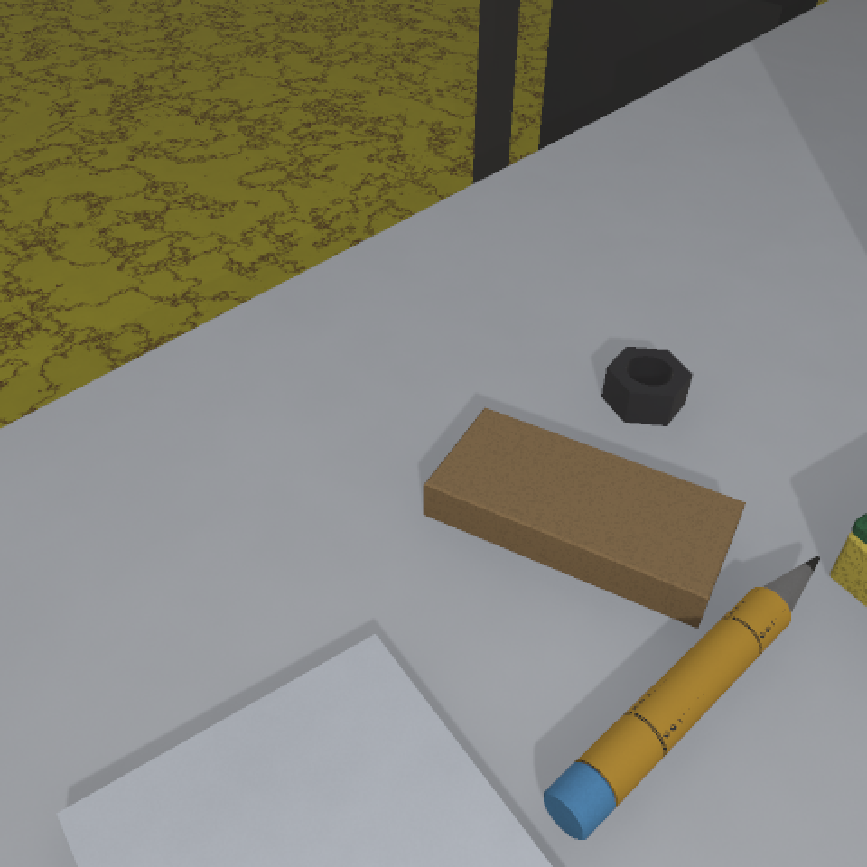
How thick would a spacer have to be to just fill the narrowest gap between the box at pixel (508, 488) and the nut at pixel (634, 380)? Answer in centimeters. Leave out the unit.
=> 3.9
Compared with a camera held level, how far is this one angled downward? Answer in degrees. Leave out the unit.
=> 43
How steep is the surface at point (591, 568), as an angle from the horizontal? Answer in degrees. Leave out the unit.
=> 90
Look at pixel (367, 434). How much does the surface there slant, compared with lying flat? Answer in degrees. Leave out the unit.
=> 0
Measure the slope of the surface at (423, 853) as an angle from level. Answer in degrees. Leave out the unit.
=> 0
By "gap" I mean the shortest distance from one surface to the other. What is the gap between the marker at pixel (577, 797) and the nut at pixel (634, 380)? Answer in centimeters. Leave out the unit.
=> 8.7
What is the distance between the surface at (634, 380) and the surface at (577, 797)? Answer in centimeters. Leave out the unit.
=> 20.2
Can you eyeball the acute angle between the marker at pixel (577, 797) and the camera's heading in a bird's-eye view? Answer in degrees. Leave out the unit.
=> 48
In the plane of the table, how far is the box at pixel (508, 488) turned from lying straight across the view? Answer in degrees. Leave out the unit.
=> 29
